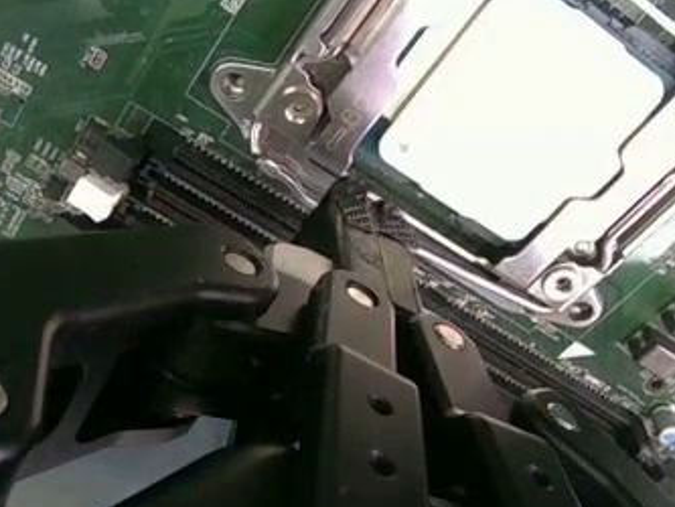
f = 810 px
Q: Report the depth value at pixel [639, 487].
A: The depth is 107 mm.
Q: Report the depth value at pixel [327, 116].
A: The depth is 157 mm.
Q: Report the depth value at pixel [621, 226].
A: The depth is 171 mm.
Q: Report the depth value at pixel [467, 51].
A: The depth is 149 mm.
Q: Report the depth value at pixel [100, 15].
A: The depth is 153 mm.
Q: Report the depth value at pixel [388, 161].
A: The depth is 160 mm.
